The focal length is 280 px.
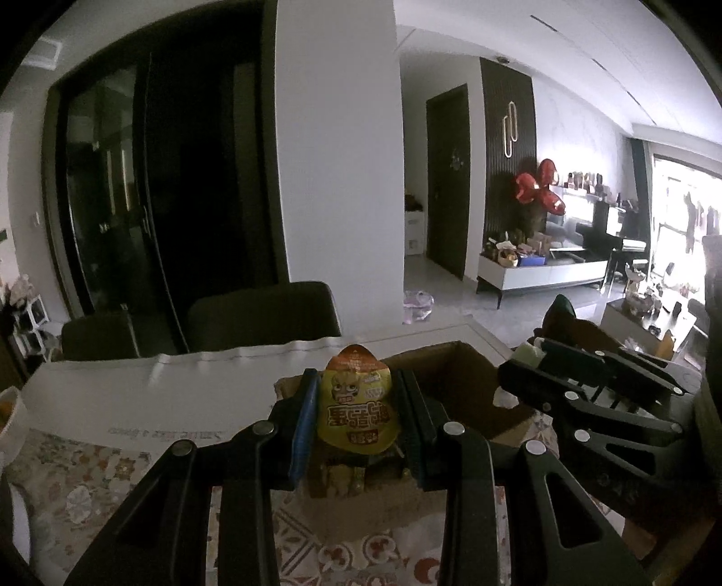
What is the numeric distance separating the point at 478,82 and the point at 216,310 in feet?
8.764

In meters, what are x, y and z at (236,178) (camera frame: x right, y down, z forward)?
(-0.610, -0.642, 1.194)

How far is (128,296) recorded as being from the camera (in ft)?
4.053

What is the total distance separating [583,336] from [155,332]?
1970 mm

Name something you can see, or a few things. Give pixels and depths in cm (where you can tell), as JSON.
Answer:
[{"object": "bowl", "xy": [7, 415]}, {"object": "yellow snack packet", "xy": [357, 406], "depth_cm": 10.2}, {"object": "open cardboard box", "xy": [469, 374], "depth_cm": 31.8}, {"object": "patterned floral cloth", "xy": [90, 487]}]

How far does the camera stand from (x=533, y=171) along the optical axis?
80.99 inches

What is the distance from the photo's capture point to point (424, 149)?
9.881 feet

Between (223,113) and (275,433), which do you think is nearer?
(275,433)

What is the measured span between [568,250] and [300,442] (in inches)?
133.09

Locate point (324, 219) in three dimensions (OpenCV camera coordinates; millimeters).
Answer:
(-154, -401, 1228)

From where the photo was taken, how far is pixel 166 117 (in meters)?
0.911

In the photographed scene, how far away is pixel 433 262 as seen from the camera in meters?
3.315

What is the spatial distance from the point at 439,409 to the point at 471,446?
2.2cm

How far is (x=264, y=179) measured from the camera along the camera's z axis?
3.666ft

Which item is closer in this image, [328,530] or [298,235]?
[328,530]

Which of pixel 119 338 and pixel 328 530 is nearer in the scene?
pixel 328 530

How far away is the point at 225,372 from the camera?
0.512m

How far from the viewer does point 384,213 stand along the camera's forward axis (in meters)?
1.286
